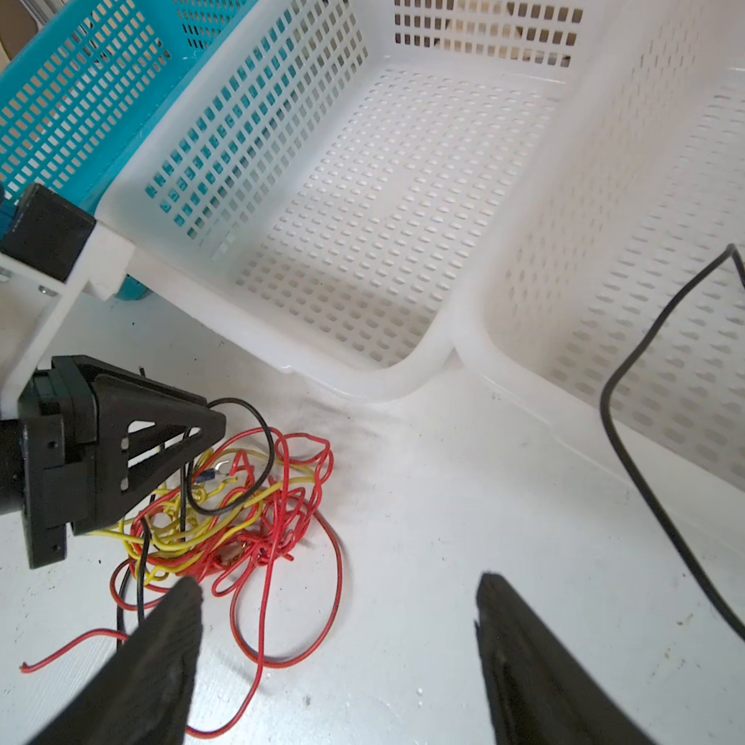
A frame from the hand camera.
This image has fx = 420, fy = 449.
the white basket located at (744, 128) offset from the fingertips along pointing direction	250 mm
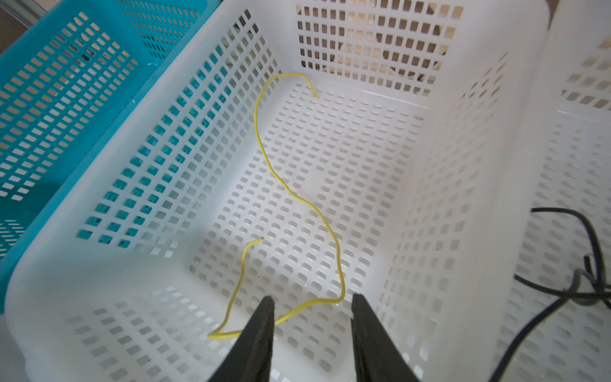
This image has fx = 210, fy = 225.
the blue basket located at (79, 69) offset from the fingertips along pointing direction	287 mm
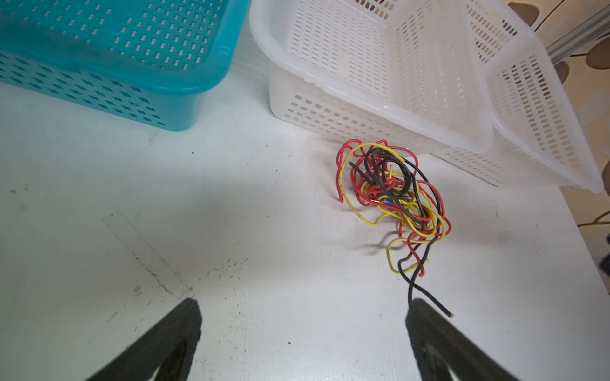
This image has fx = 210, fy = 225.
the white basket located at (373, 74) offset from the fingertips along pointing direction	330 mm
